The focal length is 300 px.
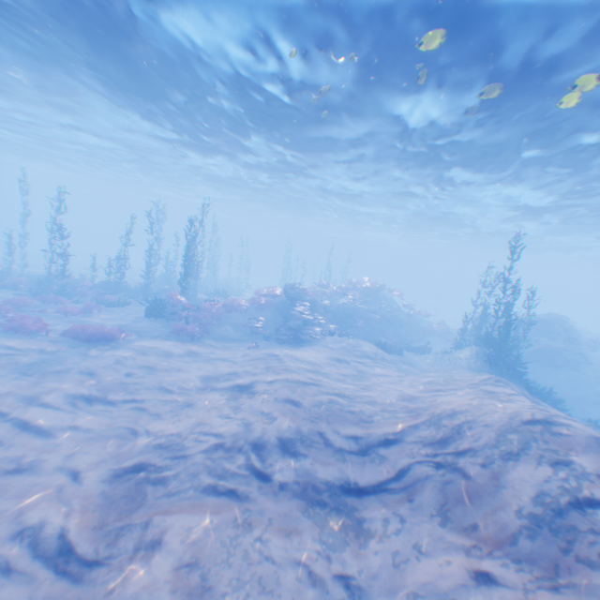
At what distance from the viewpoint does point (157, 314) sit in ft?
59.4

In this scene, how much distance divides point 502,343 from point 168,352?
16308 millimetres

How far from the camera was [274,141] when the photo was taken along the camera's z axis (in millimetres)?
19578

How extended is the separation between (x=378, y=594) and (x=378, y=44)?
13.8m

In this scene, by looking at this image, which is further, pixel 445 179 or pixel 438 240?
pixel 438 240

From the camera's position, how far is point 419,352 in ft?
74.2

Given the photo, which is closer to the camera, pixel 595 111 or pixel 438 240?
pixel 595 111

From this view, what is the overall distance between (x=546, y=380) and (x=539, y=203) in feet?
42.8

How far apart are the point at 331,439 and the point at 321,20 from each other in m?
12.2

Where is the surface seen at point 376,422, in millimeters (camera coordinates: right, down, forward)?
(2199, 3521, 8633)

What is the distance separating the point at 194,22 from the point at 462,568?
15.7 m

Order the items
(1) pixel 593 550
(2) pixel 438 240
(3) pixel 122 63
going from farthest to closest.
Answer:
1. (2) pixel 438 240
2. (3) pixel 122 63
3. (1) pixel 593 550

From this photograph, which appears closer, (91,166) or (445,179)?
(445,179)

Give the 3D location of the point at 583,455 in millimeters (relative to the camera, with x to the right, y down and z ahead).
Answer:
(5007, 2739, 5297)

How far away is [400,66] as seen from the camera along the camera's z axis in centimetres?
1049

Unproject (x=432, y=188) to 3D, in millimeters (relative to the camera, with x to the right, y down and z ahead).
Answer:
(10509, -8801, 23766)

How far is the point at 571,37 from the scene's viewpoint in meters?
8.21

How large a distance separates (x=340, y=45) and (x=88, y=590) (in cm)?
1455

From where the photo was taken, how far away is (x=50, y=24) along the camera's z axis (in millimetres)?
11648

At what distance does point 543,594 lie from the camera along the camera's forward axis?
3.79 meters

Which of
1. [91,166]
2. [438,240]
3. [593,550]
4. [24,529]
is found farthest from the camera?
[438,240]

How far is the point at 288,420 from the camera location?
27.5 ft

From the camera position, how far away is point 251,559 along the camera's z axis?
16.1 feet
